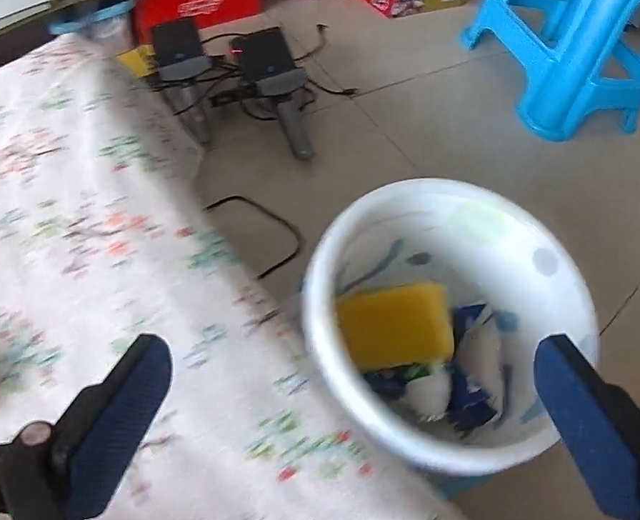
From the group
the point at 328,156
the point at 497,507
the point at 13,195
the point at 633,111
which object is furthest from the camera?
the point at 633,111

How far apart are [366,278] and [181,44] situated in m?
0.521

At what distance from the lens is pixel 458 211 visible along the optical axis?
11.77 inches

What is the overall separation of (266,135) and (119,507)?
62.5cm

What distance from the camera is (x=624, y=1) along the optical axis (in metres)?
0.526

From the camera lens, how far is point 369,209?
0.264 m

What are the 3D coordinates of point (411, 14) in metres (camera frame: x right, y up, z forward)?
(0.219, 0.602, 0.945)

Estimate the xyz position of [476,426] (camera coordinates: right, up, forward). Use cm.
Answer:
(12.5, -13.8, 32.5)

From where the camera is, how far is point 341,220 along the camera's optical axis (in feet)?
0.828

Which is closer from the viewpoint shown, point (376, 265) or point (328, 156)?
point (376, 265)

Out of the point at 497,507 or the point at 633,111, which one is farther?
the point at 633,111

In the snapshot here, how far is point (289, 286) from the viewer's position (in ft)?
1.908

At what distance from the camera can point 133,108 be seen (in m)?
0.291

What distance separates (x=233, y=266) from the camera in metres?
0.234

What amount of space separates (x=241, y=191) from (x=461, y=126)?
0.426 metres

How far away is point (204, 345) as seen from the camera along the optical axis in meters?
0.206

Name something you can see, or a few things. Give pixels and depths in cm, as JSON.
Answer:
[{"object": "blue carton", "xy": [475, 376], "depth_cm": 32.7}, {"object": "flowered tablecloth", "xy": [82, 226], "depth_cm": 22.9}, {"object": "white bucket", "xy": [553, 268], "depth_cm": 27.7}]

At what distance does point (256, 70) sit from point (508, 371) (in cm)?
53.5
